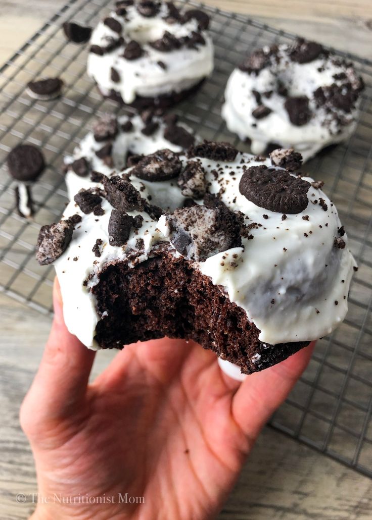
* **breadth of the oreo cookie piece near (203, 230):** 23 mm
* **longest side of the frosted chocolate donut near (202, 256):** 110 mm
